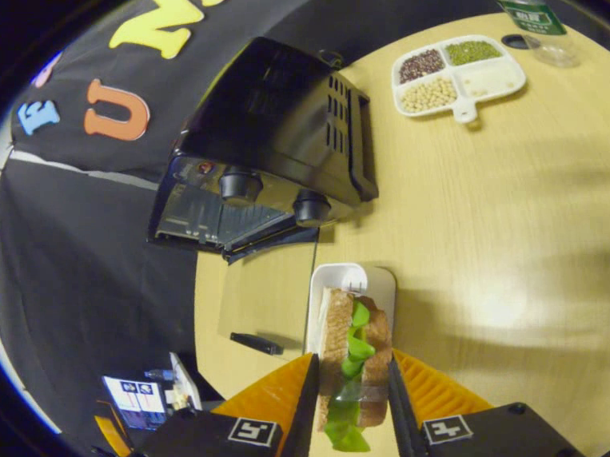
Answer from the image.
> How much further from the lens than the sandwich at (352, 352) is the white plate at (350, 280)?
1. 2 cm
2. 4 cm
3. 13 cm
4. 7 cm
3. 13 cm
